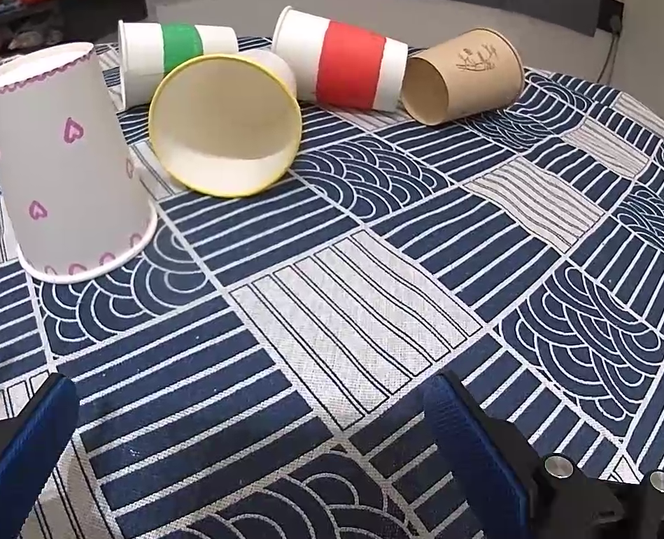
Question: Please report the distance between the lens and the surface at (257, 502).
(A) 17.9 in (B) 36.9 in (C) 4.2 in (D) 8.7 in
Answer: (C) 4.2 in

Question: Please report the distance between the lens and the surface at (80, 250).
(A) 12.6 in (B) 25.8 in (C) 3.0 in (D) 6.1 in
Answer: (D) 6.1 in

Question: Please report the distance between the lens and the surface at (220, 321).
(A) 24.5 in (B) 12.2 in (C) 6.1 in
Answer: (C) 6.1 in

Question: Please report the distance between the lens and the surface at (588, 203).
(A) 9.2 in (B) 13.6 in (C) 6.3 in
Answer: (A) 9.2 in

Question: Please report the distance between the lens and the surface at (443, 368).
(A) 2.9 in (B) 5.7 in
Answer: (B) 5.7 in

